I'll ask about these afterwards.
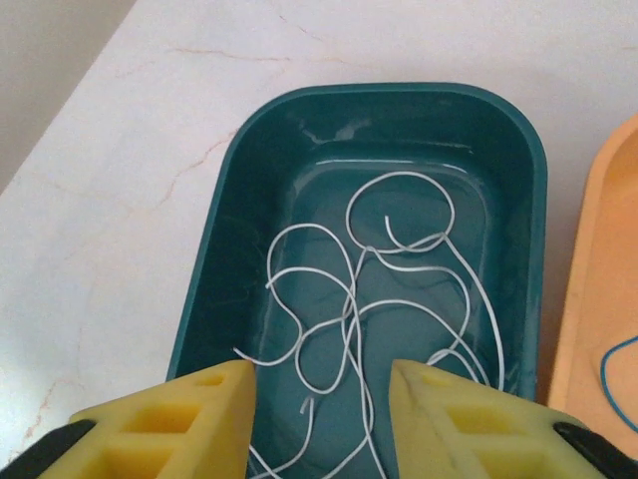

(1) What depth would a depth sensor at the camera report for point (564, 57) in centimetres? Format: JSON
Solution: {"value_cm": 24.1}
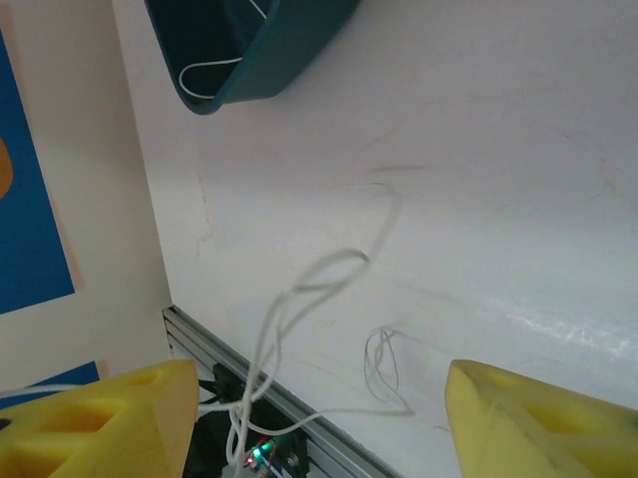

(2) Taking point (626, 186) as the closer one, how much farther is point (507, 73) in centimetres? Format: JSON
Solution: {"value_cm": 2.3}
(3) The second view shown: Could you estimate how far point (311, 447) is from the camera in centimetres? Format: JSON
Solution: {"value_cm": 39.5}
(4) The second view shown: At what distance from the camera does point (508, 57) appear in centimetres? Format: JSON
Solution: {"value_cm": 17.2}
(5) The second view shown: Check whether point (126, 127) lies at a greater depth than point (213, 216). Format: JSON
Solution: {"value": true}
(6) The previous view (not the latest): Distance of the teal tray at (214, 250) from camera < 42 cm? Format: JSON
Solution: {"value": true}
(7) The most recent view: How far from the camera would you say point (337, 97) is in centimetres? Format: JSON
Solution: {"value_cm": 25.6}
